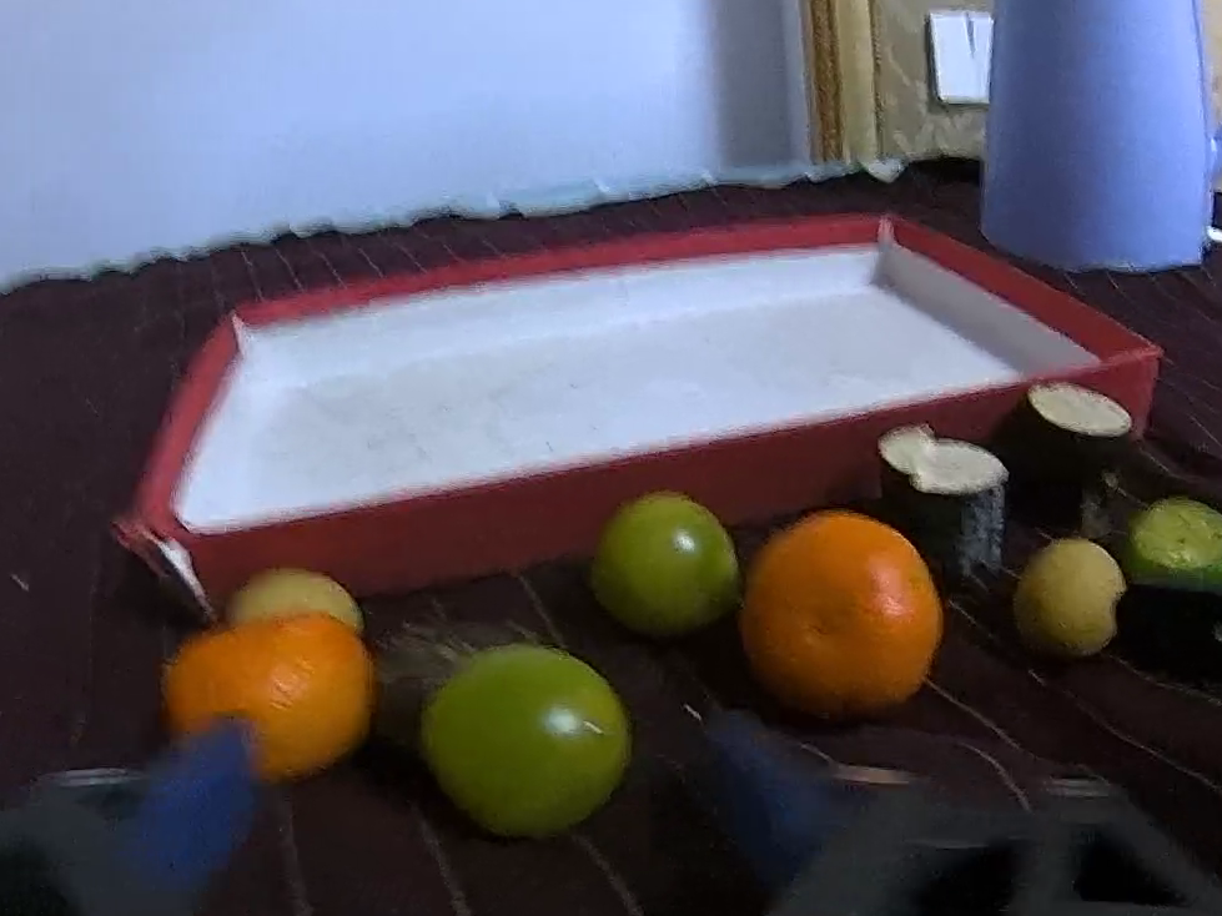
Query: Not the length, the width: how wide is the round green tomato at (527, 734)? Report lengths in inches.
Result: 1.4 in.
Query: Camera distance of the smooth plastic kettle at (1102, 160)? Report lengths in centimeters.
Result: 40.3 cm.
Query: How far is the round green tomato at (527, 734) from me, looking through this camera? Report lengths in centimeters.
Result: 15.3 cm.
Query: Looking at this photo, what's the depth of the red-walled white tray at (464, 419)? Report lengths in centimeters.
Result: 34.6 cm.
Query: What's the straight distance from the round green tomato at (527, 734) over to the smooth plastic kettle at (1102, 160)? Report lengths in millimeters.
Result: 474 mm.
